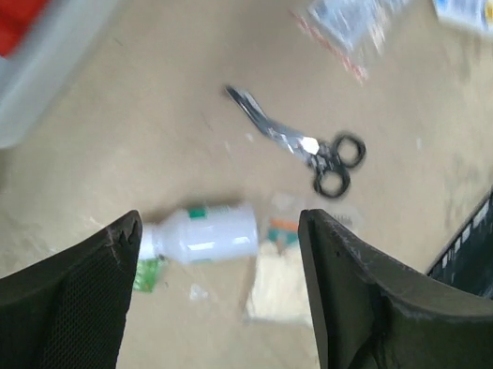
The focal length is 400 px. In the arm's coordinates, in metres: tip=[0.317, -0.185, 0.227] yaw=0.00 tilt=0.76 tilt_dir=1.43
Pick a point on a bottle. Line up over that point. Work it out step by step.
Bottle: at (206, 234)
Where the gripper would land: (207, 160)
Gap right in the picture ~ -0.002 m
Gap up in the picture ~ -0.055 m
Picture right, in the arm's axes = (cos(yaw), sin(yaw)) = (cos(0.00), sin(0.00)) = (1.000, 0.000)
Picture up, in the arm's axes = (-sin(yaw), cos(yaw)) = (0.000, 1.000)
Move = gap right * picture right + gap up * picture up = -0.002 * (1.000, 0.000) + (-0.055) * (0.000, 1.000) = (-0.002, -0.055) m
New position = tip + move = (0.317, -0.185) + (-0.002, -0.055) = (0.315, -0.240) m
Length of the move = sqrt((-0.002)**2 + (-0.055)**2) = 0.055 m
Lined up before moving (within 0.02 m)? 0.055 >= 0.02, so no
